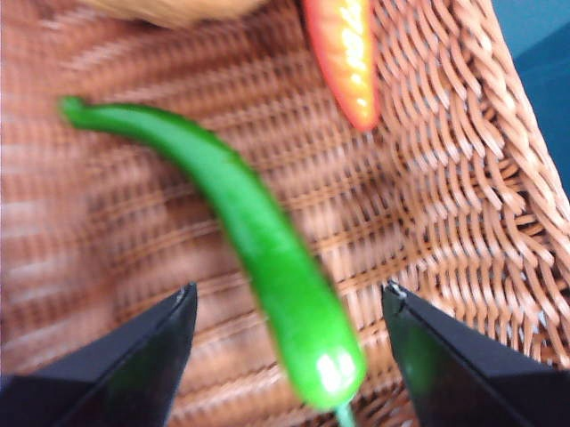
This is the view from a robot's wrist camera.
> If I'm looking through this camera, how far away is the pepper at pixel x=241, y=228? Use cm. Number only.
15.5
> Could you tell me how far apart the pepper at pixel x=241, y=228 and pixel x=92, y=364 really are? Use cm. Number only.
8.0
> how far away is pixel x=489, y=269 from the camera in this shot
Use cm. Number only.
15.7
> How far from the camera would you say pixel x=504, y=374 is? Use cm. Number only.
7.6
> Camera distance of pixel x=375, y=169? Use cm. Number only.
19.0
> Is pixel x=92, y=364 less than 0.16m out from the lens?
Yes
